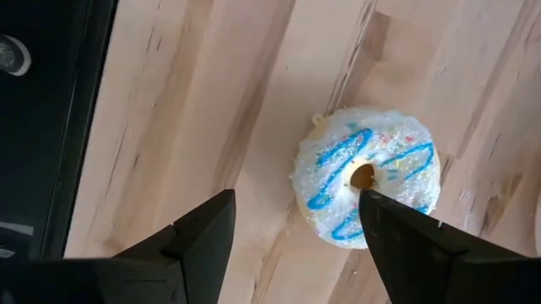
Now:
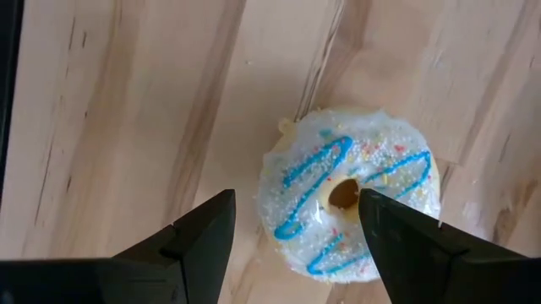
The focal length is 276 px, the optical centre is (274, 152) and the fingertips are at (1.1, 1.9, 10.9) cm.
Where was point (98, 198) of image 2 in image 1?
[158, 176]
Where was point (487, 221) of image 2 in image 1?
[479, 207]
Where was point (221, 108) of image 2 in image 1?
[263, 106]
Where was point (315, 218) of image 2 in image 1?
[340, 192]
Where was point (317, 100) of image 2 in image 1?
[343, 99]
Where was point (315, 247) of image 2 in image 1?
[340, 215]
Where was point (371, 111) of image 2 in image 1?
[387, 109]
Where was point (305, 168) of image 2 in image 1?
[335, 152]
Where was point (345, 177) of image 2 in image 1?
[365, 161]
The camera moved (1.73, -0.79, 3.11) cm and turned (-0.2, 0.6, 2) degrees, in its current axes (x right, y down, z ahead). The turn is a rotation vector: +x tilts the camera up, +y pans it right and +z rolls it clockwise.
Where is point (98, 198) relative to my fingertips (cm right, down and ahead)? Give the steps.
Same point in image 1: (158, 176)
Lens distortion: small
With the camera's turn undone = (158, 176) rotated by (0.2, -0.6, -2) degrees = (156, 179)
Disparity in x = 156 − 98 = 58 px
Pixels from centre = 156 − 274 = -118 px
Depth = (focal length × move right − pixels from centre × move ahead) / disparity = (276 × 1.73 − (-118) × 3.11) / 58 = (477.48 − (-366.98)) / 58 = 844.46 / 58 = 14.6 cm
Right of the camera = (x − centre x) × depth / focal length = (98 − 274) × 14.6 / 276 = -9.3 cm
Down from the camera = (y − centre y) × depth / focal length = (198 − 152) × 14.6 / 276 = 2.4 cm
From the fingertips = (right, down, depth) − fingertips = (-9.3, 2.4, 14.6) − (1.1, 1.9, 10.9) = (-10.4, 0.5, 3.7) cm
Between the fingers? no
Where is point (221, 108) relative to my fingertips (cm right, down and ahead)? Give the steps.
Same point in image 1: (263, 106)
Lens distortion: small
With the camera's turn undone = (263, 106) rotated by (0.2, -0.6, -2) degrees = (258, 105)
Disparity in x = 258 − 221 = 37 px
Pixels from centre = 258 − 274 = -16 px
Depth = (focal length × move right − pixels from centre × move ahead) / disparity = (276 × 1.73 − (-16) × 3.11) / 37 = (477.48 − (-49.76)) / 37 = 527.24 / 37 = 14.2 cm
Right of the camera = (x − centre x) × depth / focal length = (221 − 274) × 14.2 / 276 = -2.7 cm
Down from the camera = (y − centre y) × depth / focal length = (108 − 152) × 14.2 / 276 = -2.3 cm
From the fingertips = (right, down, depth) − fingertips = (-2.7, -2.3, 14.2) − (1.1, 1.9, 10.9) = (-3.8, -4.2, 3.3) cm
Between the fingers? no
